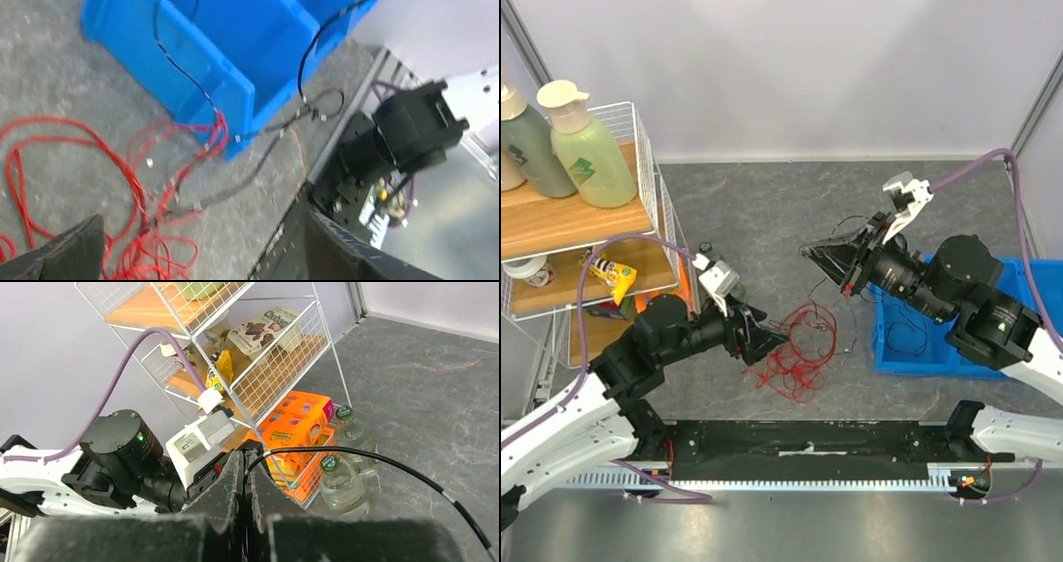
1. how far is the hand from the blue bin at column 132, row 20 at the finger tips
[A] 16 centimeters
[B] 29 centimeters
B
